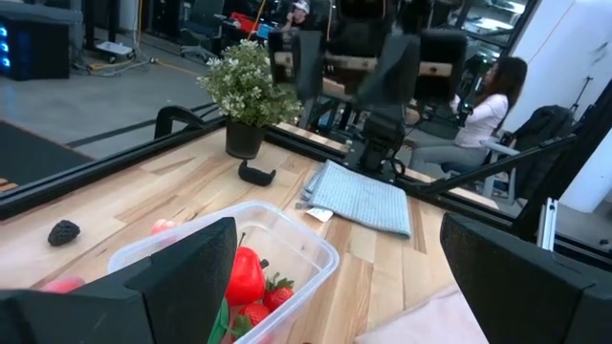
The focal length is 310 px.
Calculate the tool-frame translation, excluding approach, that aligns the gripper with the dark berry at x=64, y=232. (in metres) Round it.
left 0.26m; down 0.11m

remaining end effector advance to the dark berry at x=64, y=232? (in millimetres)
approx. 179mm

